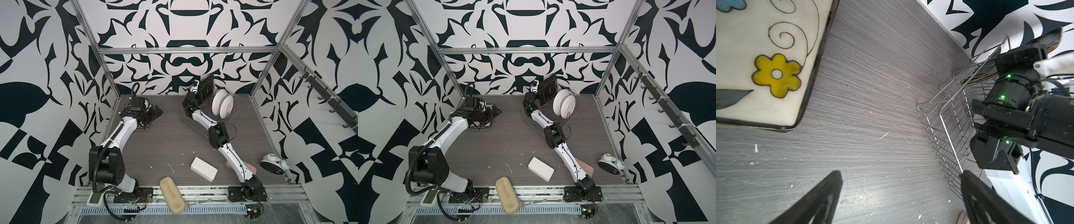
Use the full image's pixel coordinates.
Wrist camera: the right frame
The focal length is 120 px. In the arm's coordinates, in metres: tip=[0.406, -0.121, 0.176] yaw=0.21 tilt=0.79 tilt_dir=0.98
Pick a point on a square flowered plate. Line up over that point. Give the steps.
Square flowered plate: pixel (764, 67)
Where the gripper would land: (845, 142)
Offset right in the image ≈ -0.101 m
Offset up in the image ≈ 0.099 m
Image right, in the arm's axes = (cos(yaw), sin(yaw)) = (cos(0.21), sin(0.21)) = (0.978, 0.208)
Image up, in the arm's axes = (-sin(yaw), cos(yaw)) = (-0.208, 0.978)
Move = offset right × image right + offset up × image up = -0.101 × (0.978, 0.208) + 0.099 × (-0.208, 0.978) = (-0.119, 0.076) m
Target = tip + move = (0.406, -0.121) + (-0.119, 0.076) = (0.287, -0.045) m
Length of the move = √((-0.119)² + 0.076²) = 0.141 m
Lined up already (within 0.02 m)? 0.141 ≥ 0.02, so no
